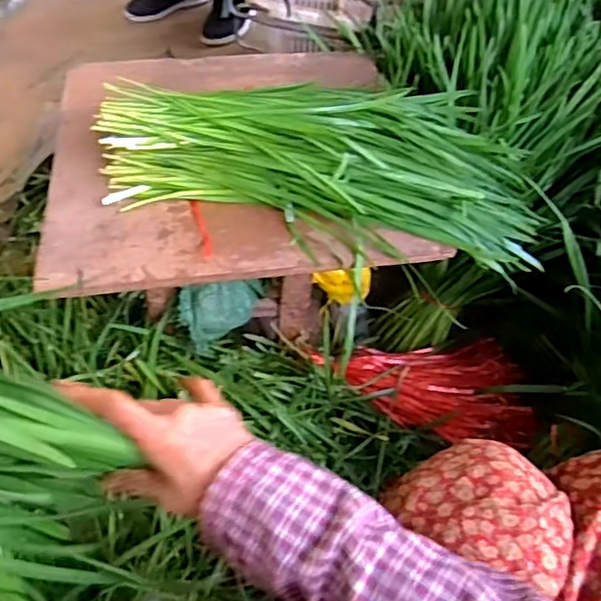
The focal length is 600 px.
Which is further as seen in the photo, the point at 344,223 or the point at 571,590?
the point at 344,223

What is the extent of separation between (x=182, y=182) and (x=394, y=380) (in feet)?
1.357

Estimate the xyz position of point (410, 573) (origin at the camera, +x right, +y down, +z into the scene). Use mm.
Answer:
(64, 158, 347)

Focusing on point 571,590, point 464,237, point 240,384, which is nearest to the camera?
point 571,590

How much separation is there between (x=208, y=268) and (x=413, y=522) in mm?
315

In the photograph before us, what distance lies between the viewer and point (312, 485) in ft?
1.259

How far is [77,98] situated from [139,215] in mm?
226

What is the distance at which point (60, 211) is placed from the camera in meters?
0.654

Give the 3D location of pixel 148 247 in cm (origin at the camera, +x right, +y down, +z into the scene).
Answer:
(-15.9, -5.6, 62.6)

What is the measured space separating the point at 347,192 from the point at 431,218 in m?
0.094

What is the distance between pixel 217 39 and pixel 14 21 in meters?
0.546

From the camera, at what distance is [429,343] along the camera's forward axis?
93.0 cm

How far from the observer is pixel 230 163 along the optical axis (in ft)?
2.105

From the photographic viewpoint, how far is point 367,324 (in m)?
1.003

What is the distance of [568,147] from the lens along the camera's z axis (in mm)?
791

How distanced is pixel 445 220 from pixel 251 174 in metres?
0.213

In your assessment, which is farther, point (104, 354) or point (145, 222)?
point (104, 354)

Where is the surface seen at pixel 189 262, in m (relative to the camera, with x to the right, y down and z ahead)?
(-0.114, -0.039, 0.614)

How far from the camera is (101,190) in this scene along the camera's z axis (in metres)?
0.675

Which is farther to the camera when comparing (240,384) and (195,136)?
(240,384)

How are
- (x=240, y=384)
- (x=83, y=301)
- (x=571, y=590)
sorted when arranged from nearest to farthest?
(x=571, y=590), (x=240, y=384), (x=83, y=301)

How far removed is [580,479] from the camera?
0.478 metres

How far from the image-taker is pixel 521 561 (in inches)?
16.06
